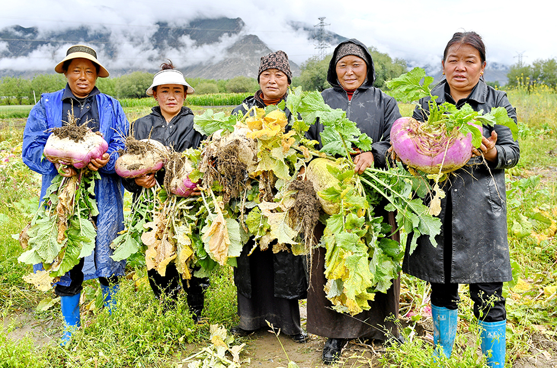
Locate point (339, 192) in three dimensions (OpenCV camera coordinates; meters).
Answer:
(0.34, 0.05, 2.11)

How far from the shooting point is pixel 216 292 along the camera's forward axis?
3.39m

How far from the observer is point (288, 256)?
2.79m

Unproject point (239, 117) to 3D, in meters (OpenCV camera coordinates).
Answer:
(-0.27, -0.45, 2.55)

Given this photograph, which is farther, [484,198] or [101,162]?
[101,162]

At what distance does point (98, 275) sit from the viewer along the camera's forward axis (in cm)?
301

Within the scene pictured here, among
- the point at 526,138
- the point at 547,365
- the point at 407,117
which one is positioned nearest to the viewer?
the point at 407,117

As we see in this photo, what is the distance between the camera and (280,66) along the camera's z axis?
9.35ft

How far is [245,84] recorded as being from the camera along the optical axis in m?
73.3

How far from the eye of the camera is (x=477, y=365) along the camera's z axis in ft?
7.00

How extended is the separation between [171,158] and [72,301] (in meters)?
1.44

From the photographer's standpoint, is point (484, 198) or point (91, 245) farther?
point (91, 245)

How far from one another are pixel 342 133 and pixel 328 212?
0.48 meters

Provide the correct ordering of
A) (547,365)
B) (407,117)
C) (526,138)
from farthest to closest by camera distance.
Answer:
1. (526,138)
2. (547,365)
3. (407,117)

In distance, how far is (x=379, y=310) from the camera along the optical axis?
106 inches

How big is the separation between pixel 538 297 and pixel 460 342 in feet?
4.78

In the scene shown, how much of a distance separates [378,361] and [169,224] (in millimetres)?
1749

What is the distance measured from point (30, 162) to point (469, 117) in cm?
299

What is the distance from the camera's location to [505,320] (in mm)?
2290

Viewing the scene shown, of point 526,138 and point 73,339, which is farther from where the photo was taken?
point 526,138

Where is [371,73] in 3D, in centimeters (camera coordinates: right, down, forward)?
(68, -81, 272)

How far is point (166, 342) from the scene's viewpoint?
9.40 feet

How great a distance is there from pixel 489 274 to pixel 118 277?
9.15 ft
